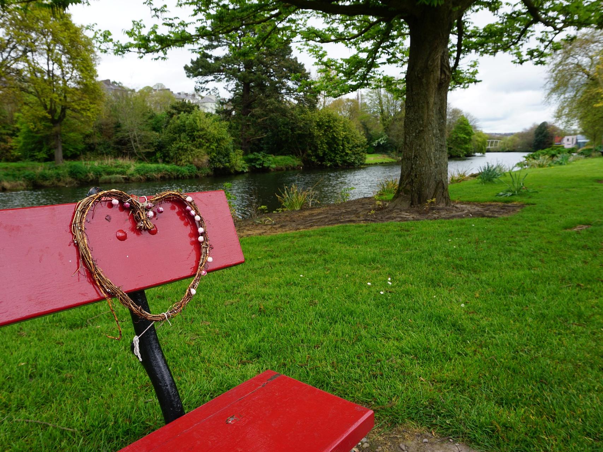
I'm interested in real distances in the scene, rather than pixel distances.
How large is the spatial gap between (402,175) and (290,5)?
183 inches

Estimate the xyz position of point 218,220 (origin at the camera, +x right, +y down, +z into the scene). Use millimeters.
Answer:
(-390, -24, 1634)

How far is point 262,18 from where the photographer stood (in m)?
8.43

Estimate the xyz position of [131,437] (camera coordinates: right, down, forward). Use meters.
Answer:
(-0.96, 1.20, 1.98)

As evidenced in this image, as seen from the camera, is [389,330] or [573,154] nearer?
[389,330]

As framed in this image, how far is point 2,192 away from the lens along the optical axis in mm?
19328

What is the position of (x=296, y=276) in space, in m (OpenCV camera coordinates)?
(-0.06, 0.62, 4.28)

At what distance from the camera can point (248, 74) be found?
30797mm

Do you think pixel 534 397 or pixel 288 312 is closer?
pixel 534 397

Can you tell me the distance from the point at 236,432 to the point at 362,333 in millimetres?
1815

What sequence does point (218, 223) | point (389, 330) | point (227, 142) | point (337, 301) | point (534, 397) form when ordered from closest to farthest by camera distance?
point (218, 223) < point (534, 397) < point (389, 330) < point (337, 301) < point (227, 142)

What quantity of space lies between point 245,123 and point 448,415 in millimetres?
35637

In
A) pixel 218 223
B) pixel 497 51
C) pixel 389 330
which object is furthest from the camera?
pixel 497 51

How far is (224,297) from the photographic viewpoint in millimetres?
3816

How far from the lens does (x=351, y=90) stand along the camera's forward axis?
11391mm

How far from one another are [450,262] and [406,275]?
0.80 m

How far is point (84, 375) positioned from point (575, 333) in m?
3.70

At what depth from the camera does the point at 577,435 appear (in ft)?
5.86

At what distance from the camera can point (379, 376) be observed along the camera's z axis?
2359mm

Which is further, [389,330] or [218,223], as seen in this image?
[389,330]

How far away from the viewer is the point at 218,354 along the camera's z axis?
2701mm

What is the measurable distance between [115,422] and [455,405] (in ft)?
6.61

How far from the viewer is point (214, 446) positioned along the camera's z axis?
114 centimetres
